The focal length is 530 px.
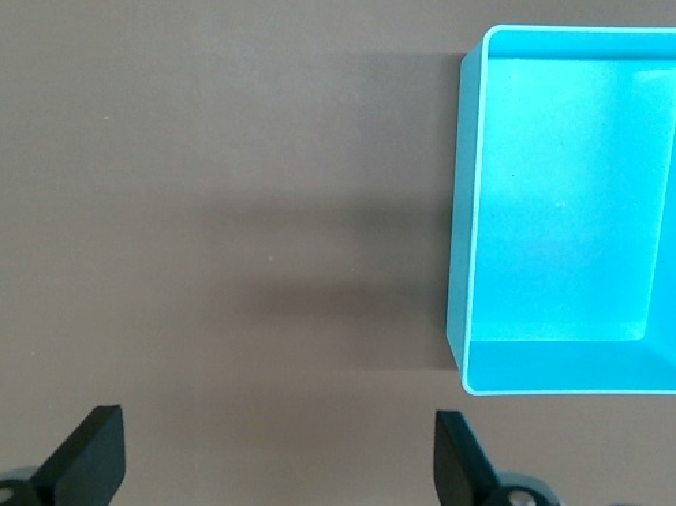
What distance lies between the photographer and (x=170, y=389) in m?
0.582

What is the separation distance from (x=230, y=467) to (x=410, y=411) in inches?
8.45

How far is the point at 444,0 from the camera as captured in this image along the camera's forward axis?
504 mm

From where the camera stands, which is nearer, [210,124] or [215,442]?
[210,124]

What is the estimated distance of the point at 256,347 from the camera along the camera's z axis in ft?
1.887

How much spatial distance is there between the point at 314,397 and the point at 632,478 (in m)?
0.382

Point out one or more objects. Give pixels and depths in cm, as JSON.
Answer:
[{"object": "blue box", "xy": [589, 209], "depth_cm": 55.6}]

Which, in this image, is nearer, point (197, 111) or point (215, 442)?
point (197, 111)

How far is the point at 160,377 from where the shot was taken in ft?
1.897

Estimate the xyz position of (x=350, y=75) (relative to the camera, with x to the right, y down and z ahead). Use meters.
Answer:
(0.012, -0.176, 0.516)

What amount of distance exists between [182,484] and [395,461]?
24.6 centimetres

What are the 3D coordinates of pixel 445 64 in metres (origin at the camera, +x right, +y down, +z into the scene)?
(0.106, -0.186, 0.518)

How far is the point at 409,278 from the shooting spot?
56.5 centimetres

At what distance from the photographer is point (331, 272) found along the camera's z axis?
0.560m

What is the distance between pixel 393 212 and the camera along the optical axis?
54.8cm

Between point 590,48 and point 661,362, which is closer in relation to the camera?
point 590,48

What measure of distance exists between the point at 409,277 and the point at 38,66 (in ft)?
1.412

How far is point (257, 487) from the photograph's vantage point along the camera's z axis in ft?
2.012
